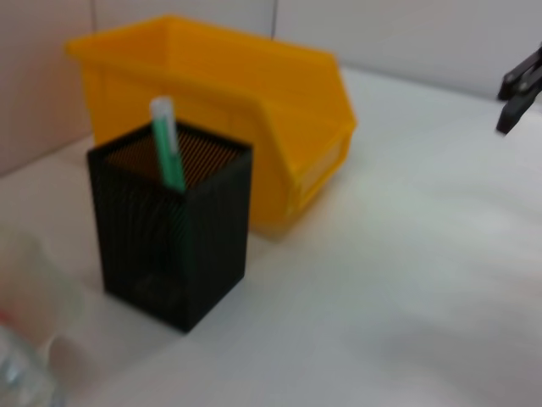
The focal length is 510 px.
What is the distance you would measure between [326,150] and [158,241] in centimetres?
19.3

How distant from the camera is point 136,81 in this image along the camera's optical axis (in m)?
0.411

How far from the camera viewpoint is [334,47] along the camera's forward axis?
0.831 metres

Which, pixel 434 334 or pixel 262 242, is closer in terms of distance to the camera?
pixel 434 334

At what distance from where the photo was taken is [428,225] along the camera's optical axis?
46.1cm

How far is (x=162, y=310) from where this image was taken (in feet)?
1.068

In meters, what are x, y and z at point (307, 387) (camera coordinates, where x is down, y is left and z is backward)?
(0.106, -0.025, -0.302)

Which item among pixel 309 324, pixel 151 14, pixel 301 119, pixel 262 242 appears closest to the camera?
pixel 309 324

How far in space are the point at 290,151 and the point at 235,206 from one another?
0.204m

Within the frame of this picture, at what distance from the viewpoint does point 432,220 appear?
467mm

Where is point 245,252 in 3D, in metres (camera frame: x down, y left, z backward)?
(0.033, 0.014, -0.364)

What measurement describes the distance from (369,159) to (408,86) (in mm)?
272

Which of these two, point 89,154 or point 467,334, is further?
point 467,334

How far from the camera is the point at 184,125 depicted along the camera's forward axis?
1.125 feet

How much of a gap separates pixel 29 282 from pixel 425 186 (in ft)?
1.236

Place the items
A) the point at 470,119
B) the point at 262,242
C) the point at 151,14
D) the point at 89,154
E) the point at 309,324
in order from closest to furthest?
1. the point at 89,154
2. the point at 309,324
3. the point at 262,242
4. the point at 151,14
5. the point at 470,119

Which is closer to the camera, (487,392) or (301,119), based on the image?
(487,392)

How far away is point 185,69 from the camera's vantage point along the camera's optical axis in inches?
21.07

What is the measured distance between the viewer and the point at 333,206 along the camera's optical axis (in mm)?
473

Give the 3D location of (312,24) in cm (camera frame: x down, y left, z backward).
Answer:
(-29.1, -7.5, -83.1)

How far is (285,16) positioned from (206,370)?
676mm

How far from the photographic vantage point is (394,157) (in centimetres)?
57.1

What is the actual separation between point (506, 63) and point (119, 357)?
666mm
